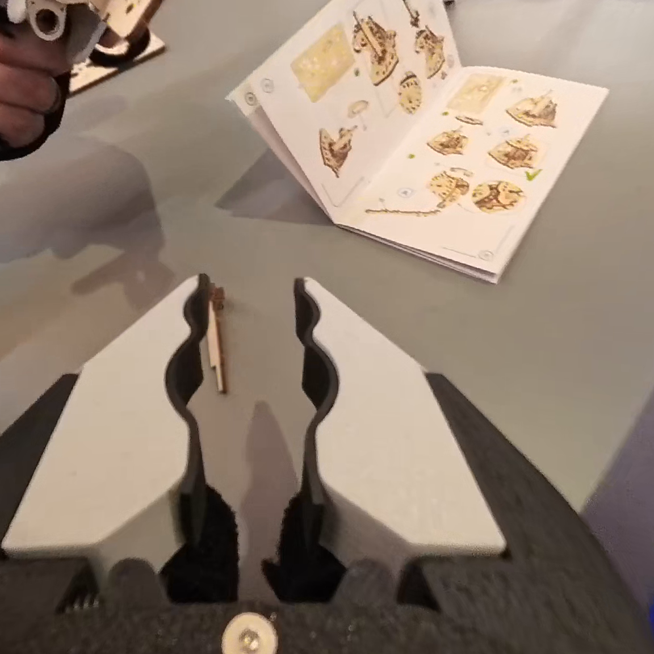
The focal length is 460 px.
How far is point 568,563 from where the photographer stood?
6.7 centimetres

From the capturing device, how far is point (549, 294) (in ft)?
0.760

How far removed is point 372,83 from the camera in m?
0.270

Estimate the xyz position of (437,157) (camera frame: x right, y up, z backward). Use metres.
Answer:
(0.061, 0.100, -0.284)

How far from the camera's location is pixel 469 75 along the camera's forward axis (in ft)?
1.066

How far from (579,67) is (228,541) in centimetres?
35.2

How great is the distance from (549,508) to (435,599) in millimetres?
24

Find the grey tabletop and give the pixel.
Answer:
(365, 307)

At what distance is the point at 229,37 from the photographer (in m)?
0.398

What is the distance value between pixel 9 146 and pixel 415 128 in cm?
24.2

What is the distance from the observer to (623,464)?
18.9 centimetres

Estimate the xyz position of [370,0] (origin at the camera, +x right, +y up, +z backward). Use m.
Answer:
(0.020, 0.180, -0.259)

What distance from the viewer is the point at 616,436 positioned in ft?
0.639

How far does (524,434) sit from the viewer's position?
196mm
